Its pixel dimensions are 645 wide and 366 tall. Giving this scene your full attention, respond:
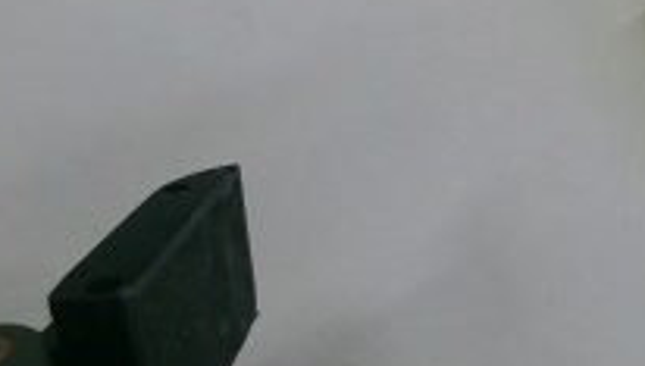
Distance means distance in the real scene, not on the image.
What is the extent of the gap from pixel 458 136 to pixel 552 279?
46 mm

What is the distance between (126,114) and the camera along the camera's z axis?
16.5 cm

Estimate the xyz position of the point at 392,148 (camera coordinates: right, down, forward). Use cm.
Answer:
(1.8, -0.8, 17.0)

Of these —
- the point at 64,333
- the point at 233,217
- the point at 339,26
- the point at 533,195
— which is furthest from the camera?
the point at 339,26

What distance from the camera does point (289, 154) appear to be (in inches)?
6.47

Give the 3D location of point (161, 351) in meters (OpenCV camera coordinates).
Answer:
(-0.018, 0.019, 0.078)

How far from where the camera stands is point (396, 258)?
0.496 feet

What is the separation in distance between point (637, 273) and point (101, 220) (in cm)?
12.3

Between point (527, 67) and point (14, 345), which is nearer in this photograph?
point (14, 345)

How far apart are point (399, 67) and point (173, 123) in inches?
2.43

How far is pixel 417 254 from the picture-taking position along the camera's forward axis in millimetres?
152

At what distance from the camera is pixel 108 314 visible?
0.07 m

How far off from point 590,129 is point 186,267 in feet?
0.45

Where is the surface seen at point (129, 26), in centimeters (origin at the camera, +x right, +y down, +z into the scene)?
(-4.7, -3.8, 18.1)

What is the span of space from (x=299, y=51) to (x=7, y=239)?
0.08 meters

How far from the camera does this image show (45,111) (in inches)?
6.40

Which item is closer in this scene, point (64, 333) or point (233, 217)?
point (64, 333)

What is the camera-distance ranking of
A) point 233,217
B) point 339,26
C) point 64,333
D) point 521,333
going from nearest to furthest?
point 64,333 < point 233,217 < point 521,333 < point 339,26

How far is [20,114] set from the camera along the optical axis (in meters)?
0.16

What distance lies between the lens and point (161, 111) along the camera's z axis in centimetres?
16.7

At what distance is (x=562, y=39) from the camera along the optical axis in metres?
0.20

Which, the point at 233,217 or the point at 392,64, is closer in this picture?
the point at 233,217

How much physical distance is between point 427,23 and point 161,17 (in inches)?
2.86
